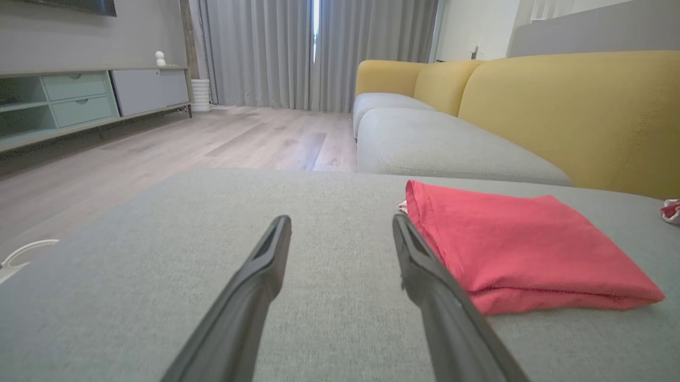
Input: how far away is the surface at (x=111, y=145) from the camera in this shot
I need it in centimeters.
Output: Approximately 173.4 cm.
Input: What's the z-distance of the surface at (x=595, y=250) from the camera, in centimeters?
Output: Roughly 24.0 cm from the viewpoint.
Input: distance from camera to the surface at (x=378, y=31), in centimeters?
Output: The camera is 316.3 cm from the surface at (x=378, y=31).
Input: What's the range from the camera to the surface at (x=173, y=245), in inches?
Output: Close to 10.6 in.
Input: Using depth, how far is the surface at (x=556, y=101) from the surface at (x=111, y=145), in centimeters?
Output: I get 246.5 cm.
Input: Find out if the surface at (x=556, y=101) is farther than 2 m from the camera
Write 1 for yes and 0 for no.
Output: 0
